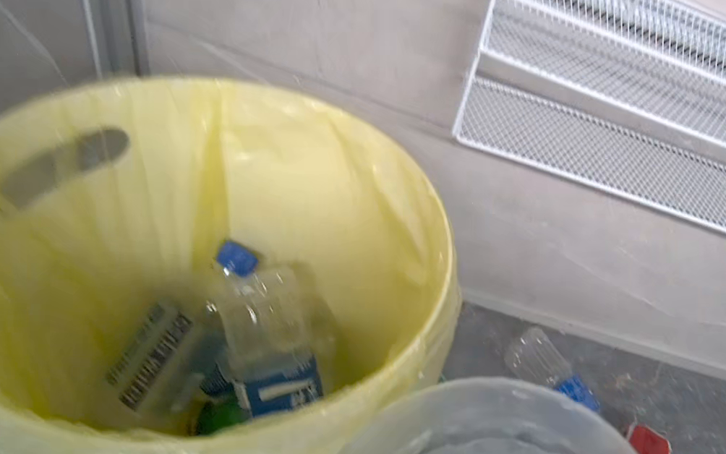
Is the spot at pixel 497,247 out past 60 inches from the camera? No.
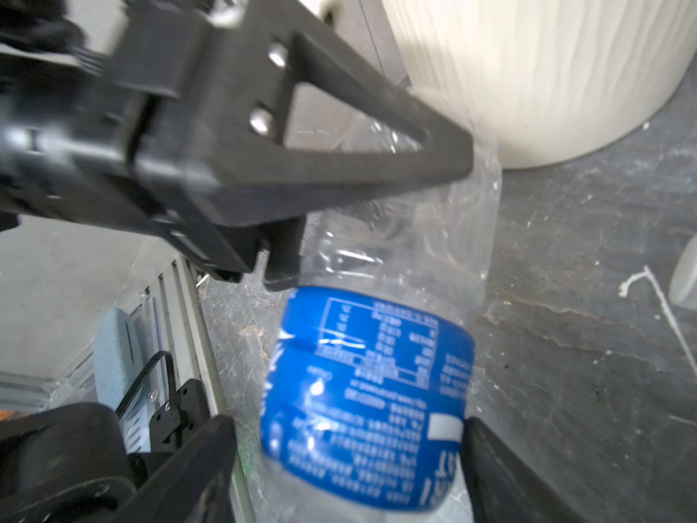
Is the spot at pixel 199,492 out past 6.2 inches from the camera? No.
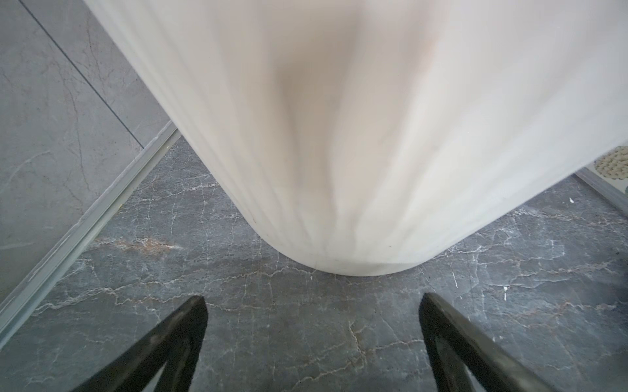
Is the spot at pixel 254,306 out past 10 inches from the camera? No.
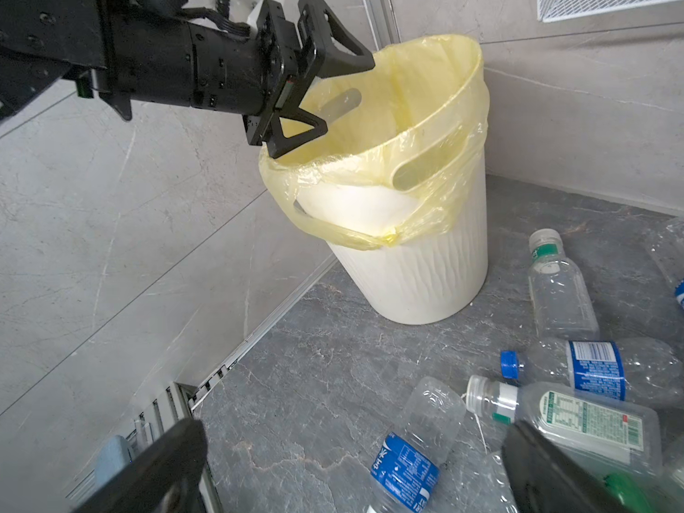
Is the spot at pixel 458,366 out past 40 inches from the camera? No.
